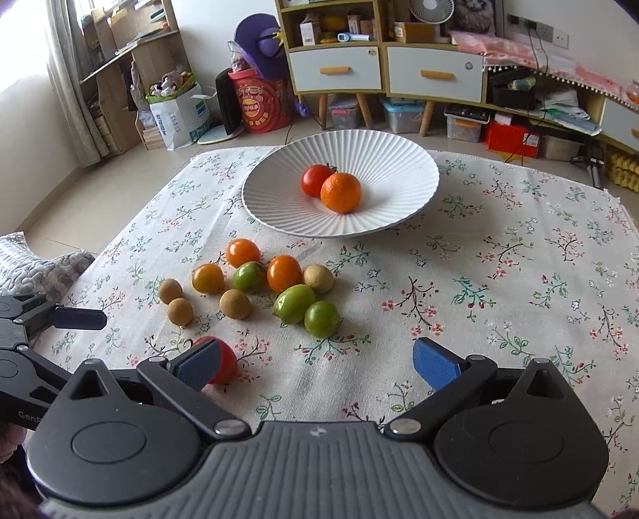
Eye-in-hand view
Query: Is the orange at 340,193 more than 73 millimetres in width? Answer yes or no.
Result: No
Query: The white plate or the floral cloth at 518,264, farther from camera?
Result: The white plate
